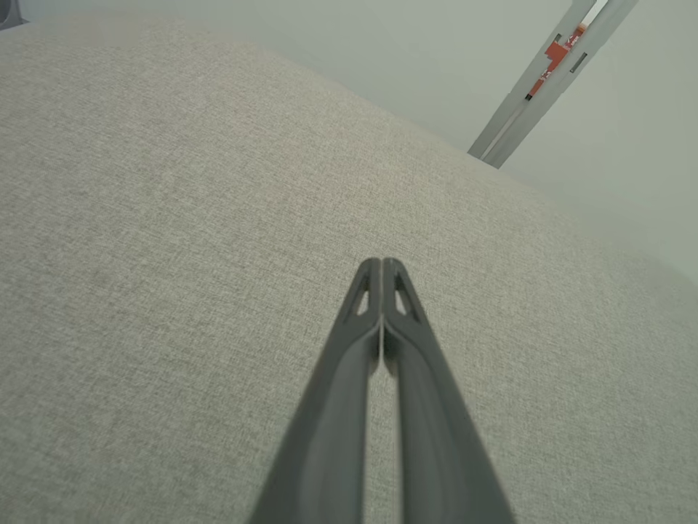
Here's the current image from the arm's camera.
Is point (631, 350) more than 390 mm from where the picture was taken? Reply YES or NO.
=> NO
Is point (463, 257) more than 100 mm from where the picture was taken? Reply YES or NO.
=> YES
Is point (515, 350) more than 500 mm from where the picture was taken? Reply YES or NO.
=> NO
